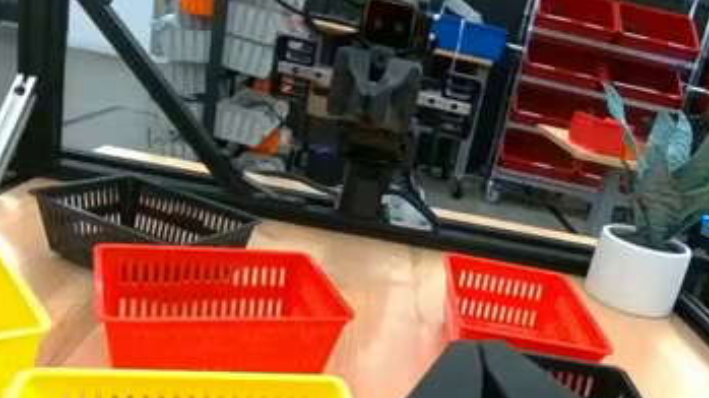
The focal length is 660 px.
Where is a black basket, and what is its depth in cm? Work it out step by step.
Position in the image: (90, 218)
Endpoints: (44, 229), (221, 206)
Apparent size = sqrt((221 - 44)^2 + (229 - 206)^2) = 178 px
Real size ≈ 14.0 cm
Distance = focal length * real size / apparent size = 660 * 14.0 / 178 = 51.9 cm
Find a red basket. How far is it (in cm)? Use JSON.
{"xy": [179, 299], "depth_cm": 46.7}
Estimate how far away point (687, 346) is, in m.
0.634
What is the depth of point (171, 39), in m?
2.598
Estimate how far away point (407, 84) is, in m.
0.554
